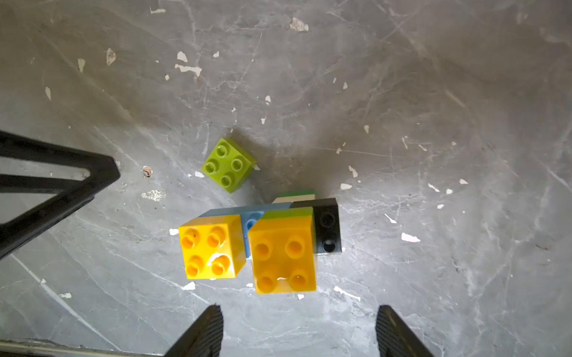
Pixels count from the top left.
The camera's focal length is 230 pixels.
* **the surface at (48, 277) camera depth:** 253 mm
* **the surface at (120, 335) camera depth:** 250 mm
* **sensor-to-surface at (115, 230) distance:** 236 mm
